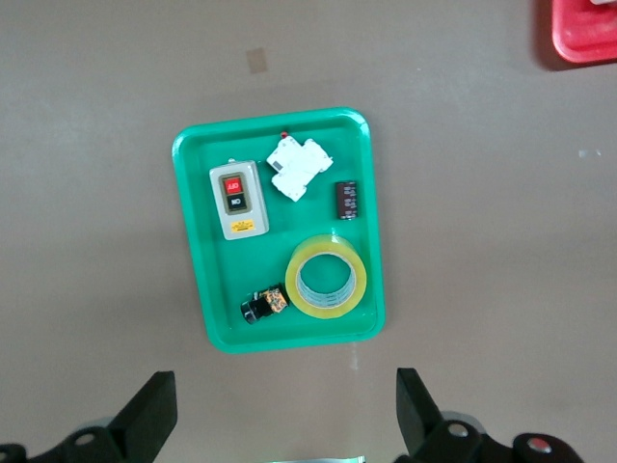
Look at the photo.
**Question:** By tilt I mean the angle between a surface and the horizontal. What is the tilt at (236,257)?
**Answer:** 1°

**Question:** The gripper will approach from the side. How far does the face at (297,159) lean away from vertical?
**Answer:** 86°

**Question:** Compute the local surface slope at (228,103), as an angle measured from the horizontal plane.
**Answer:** 0°

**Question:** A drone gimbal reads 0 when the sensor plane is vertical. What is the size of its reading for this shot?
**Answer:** 77°

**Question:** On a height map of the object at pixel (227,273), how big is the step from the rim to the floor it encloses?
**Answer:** 0.028 m

